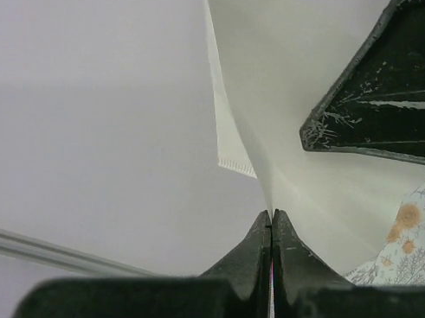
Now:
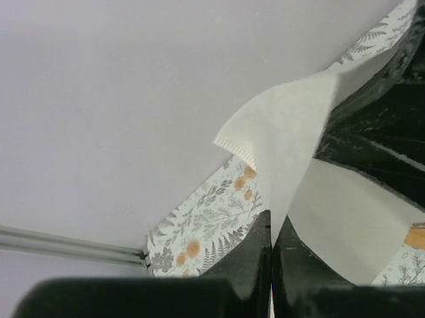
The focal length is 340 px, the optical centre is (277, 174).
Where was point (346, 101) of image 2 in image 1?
moved
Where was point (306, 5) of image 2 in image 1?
hidden
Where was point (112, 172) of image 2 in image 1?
[185, 206]
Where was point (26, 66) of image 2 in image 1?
[127, 113]
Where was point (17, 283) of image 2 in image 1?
hidden
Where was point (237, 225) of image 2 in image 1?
hidden
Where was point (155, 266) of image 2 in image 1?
hidden
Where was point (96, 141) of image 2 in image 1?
[174, 177]
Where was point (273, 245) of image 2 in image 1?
on the gripper
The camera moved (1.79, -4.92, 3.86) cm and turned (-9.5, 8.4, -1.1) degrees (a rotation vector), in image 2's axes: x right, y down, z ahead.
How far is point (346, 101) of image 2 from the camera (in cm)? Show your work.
In image 1: it moved, so can't triangulate
Depth ≈ 13.2 cm
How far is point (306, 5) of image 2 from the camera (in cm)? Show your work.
In image 1: hidden, so can't triangulate
Depth ≈ 58.0 cm
